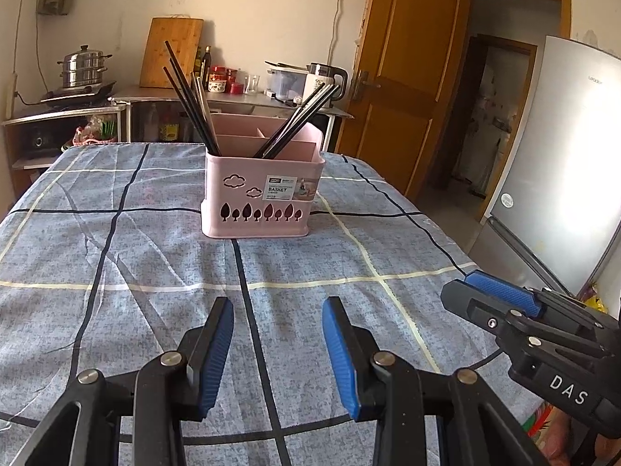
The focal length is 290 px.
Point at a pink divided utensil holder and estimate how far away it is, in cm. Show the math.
Pixel: (251, 198)
Endpoints: (205, 174), (317, 185)
Apparent size = sqrt((317 - 205)^2 + (185 - 174)^2) = 113 px
Actual size ≈ 14.0 cm
Distance from the camera = focal length * actual size / apparent size = 290 * 14.0 / 113 = 35.9 cm
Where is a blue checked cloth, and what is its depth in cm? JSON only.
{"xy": [102, 267], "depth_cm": 27.3}
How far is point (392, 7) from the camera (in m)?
1.123
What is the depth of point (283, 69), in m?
1.352
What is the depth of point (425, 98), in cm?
150.4
